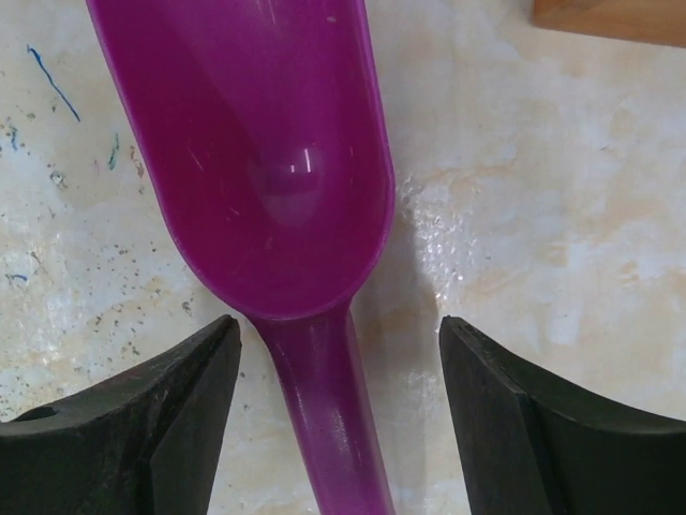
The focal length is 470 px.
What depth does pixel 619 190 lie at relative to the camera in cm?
15.9

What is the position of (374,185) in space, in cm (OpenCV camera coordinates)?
(0.8, -1.8, 11.7)

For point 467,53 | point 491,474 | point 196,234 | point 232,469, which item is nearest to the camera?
point 491,474

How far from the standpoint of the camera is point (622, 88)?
153 millimetres

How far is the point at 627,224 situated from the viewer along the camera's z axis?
16.1 centimetres

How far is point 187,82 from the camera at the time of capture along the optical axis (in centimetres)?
11.4

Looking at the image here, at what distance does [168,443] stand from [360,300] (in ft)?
0.279

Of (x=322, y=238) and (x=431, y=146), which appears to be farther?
(x=431, y=146)

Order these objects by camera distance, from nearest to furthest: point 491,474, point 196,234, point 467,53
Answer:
point 491,474, point 196,234, point 467,53

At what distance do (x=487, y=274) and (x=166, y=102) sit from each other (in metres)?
0.114

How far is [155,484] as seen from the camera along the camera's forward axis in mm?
82

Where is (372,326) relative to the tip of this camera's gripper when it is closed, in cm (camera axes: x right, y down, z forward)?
(1.0, 0.3, 1.4)

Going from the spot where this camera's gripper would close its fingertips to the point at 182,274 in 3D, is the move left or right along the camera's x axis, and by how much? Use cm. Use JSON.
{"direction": "left", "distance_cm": 5.3}

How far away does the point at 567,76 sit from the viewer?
5.95 inches

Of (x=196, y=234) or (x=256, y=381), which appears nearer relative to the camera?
(x=196, y=234)

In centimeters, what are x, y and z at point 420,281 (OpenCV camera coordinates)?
(2.7, 0.8, 16.1)

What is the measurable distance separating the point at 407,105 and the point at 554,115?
50 mm

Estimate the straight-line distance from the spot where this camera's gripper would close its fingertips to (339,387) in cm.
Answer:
2.8

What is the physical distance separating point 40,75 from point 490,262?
0.155 m

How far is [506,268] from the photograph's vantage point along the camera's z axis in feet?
0.530

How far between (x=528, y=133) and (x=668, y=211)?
60 mm

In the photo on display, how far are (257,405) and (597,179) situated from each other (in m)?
0.143

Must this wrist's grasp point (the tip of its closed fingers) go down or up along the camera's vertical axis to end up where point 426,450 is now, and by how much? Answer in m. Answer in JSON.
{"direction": "down", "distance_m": 0.051}

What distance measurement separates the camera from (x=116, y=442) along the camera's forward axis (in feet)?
0.224

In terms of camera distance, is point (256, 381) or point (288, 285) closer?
point (288, 285)

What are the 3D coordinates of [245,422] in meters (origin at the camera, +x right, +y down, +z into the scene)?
(-0.035, 0.059, 0.166)

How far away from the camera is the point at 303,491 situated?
6.77 inches
